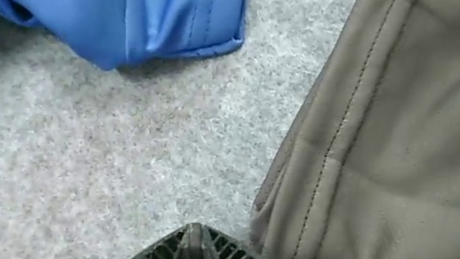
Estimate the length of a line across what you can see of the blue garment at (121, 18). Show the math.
Real span ~ 8.7 cm
Edges: (5, 18), (243, 18)
Span in pixels = 243 - 5 = 238 px
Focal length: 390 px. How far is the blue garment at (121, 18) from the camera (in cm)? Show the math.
Depth = focal length * real span / span in pixels = 390 * 8.7 / 238 = 14.3 cm
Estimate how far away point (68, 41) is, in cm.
13.3
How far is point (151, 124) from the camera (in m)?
0.15
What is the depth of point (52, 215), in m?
0.15
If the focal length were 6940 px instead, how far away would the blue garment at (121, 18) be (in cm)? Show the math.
Depth = focal length * real span / span in pixels = 6940 * 8.7 / 238 = 253.7 cm
